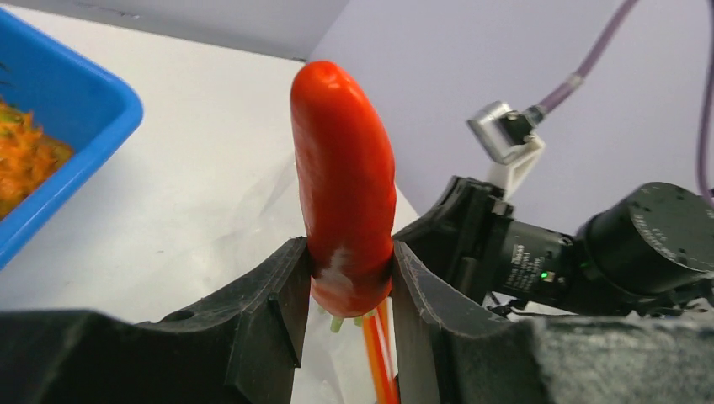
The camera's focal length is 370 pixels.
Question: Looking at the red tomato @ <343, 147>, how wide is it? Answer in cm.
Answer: I'd say 2.8cm.

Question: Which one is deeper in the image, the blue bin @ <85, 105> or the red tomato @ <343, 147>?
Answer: The blue bin is the more distant one.

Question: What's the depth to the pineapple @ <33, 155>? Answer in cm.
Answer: 28.5cm from the camera.

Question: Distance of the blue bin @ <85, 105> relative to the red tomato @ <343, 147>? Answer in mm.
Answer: Estimated: 381mm.

